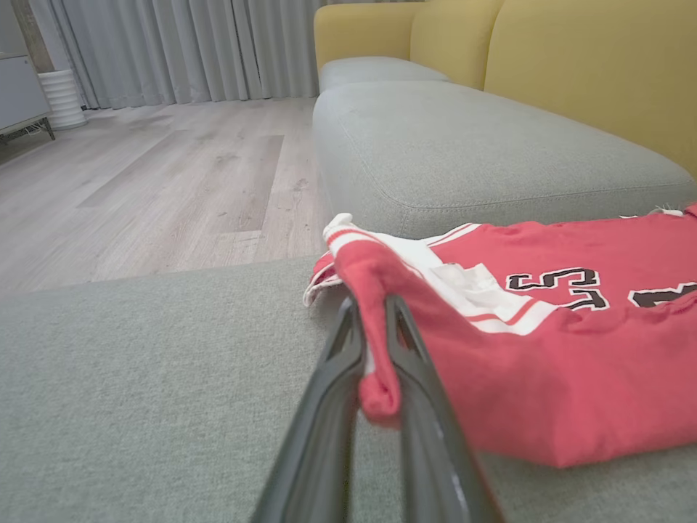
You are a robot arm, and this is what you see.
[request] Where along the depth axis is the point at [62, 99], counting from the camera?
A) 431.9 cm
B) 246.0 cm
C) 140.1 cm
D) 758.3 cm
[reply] B
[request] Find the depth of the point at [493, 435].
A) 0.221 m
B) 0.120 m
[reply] B
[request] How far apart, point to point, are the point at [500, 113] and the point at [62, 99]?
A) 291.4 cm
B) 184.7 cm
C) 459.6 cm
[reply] A
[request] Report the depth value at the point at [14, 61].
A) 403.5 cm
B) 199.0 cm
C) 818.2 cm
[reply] B
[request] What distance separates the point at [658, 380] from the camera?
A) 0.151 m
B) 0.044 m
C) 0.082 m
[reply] A
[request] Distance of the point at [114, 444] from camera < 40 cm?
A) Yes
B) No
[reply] A
